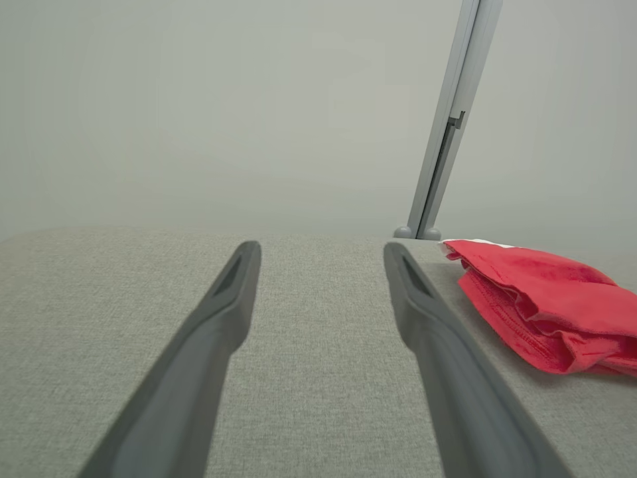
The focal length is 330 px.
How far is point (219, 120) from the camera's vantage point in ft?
2.055

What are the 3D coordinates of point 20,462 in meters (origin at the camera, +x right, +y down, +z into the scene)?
(-0.163, 0.122, 0.176)

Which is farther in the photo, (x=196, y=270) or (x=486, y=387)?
(x=196, y=270)

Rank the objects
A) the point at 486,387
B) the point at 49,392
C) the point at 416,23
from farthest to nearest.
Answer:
the point at 416,23 > the point at 49,392 > the point at 486,387

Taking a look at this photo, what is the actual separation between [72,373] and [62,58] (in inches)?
24.18

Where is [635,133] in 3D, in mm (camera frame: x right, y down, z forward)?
(681, -226, 633)

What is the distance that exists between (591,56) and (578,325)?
0.627 metres

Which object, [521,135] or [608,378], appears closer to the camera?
[608,378]

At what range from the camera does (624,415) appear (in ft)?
0.713

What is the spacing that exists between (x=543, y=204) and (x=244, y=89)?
2.288 ft

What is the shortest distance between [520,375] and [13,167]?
93.5 centimetres

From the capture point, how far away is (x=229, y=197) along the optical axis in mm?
705

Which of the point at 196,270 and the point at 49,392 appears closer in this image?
the point at 49,392

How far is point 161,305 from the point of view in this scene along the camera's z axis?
0.952ft

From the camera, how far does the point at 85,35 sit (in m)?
0.553

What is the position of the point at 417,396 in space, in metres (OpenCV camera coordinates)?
(0.069, 0.110, 0.225)

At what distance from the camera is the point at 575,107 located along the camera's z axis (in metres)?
0.610

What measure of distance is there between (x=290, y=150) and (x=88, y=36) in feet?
1.317

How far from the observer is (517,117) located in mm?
622

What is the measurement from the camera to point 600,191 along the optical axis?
70.0cm

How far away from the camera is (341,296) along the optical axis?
1.032 ft

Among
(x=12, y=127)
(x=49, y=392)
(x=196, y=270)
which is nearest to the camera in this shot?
(x=49, y=392)

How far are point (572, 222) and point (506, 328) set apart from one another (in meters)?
0.681
